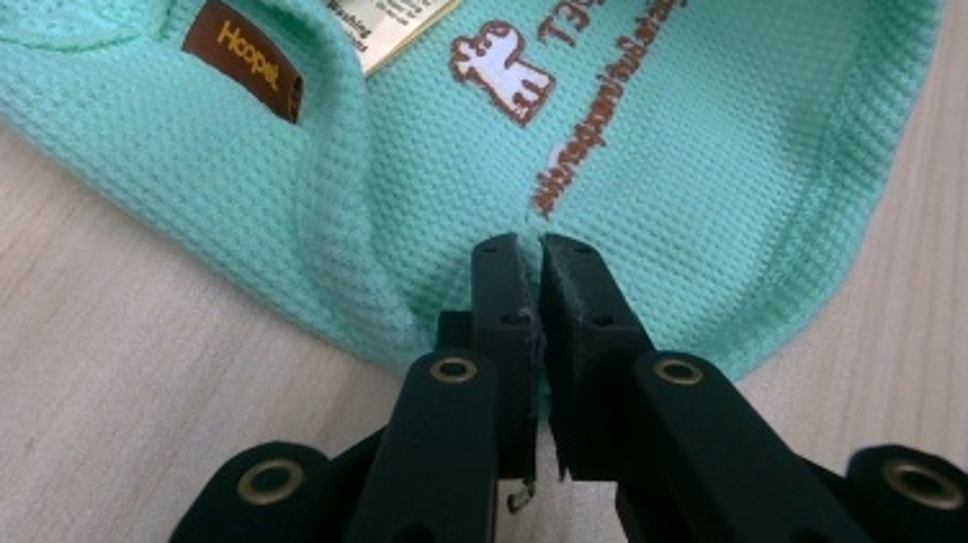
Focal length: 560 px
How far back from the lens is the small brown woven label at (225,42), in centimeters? 9.9 centimeters
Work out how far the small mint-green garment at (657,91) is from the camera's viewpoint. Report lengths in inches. 4.8 inches
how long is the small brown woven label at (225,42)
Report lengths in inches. 0.9 inches
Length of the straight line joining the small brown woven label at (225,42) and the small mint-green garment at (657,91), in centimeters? 8.7 centimeters
